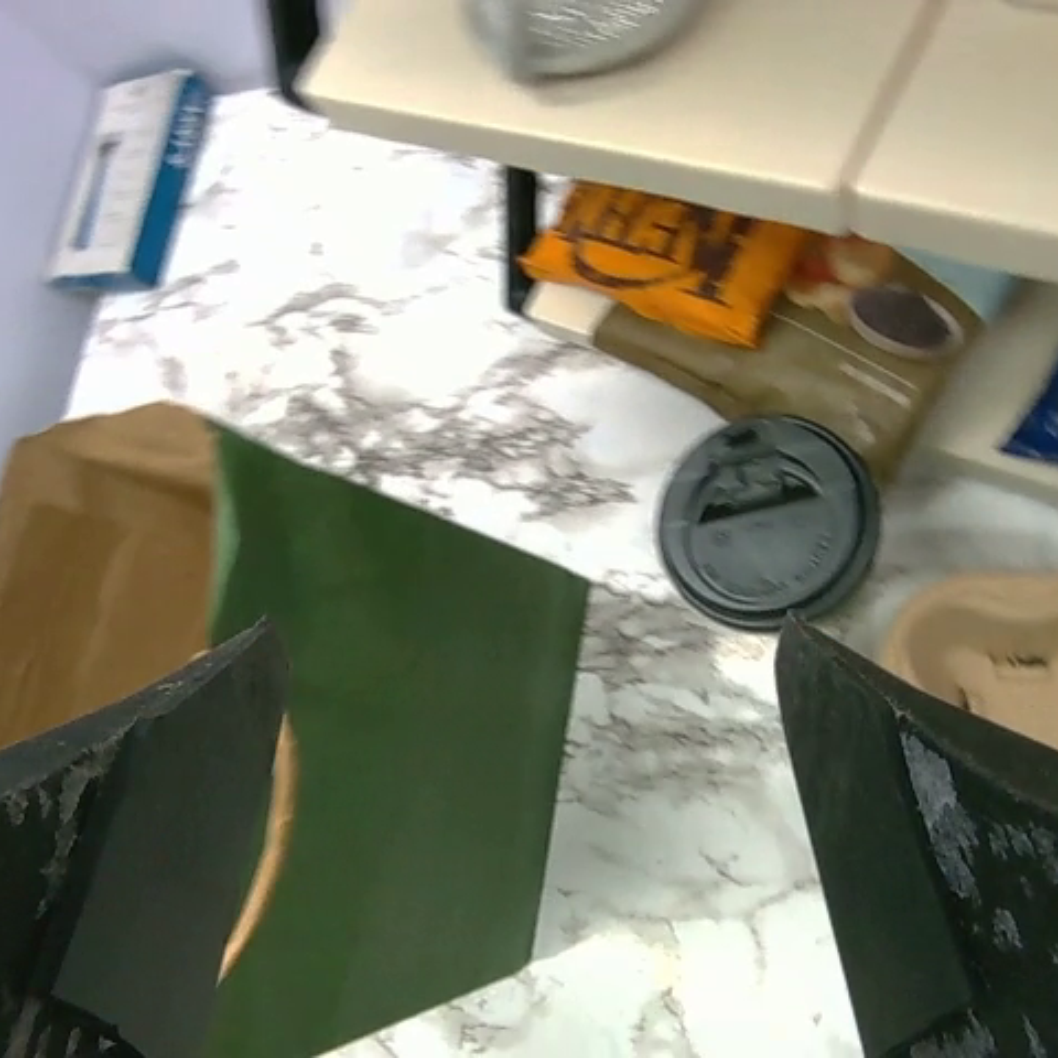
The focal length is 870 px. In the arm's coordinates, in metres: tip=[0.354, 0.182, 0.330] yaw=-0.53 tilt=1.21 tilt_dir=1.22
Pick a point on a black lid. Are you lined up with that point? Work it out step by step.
Black lid: at (770, 508)
Going straight down, the gripper lands at: (835, 739)
Error right in the image ≈ 0.003 m
Error up in the image ≈ 0.083 m
Image right, in the arm's axes = (cos(yaw), sin(yaw)) = (cos(-0.53), sin(-0.53)) = (0.863, -0.506)
Image up, in the arm's axes = (-sin(yaw), cos(yaw)) = (0.506, 0.863)
Move = error right × image right + error up × image up = 0.003 × (0.863, -0.506) + 0.083 × (0.506, 0.863) = (0.045, 0.070) m
Goal = tip + move = (0.354, 0.182) + (0.045, 0.070) = (0.399, 0.252) m
Length of the move = √(0.045² + 0.070²) = 0.083 m
Lined up (within 0.02 m)? 0.083 ≥ 0.02, so no
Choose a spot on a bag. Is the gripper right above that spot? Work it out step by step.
Bag: at (148, 530)
Going straight down, the gripper lands at: (835, 739)
Error right in the image ≈ -0.217 m
Error up in the image ≈ 0.077 m
Image right, in the arm's axes = (cos(yaw), sin(yaw)) = (cos(-0.53), sin(-0.53)) = (0.863, -0.506)
Image up, in the arm's axes = (-sin(yaw), cos(yaw)) = (0.506, 0.863)
Move = error right × image right + error up × image up = -0.217 × (0.863, -0.506) + 0.077 × (0.506, 0.863) = (-0.148, 0.176) m
Goal = tip + move = (0.354, 0.182) + (-0.148, 0.176) = (0.206, 0.358) m
Length of the move = √((-0.148)² + 0.176²) = 0.230 m
Lined up (within 0.02 m)? 0.230 ≥ 0.02, so no
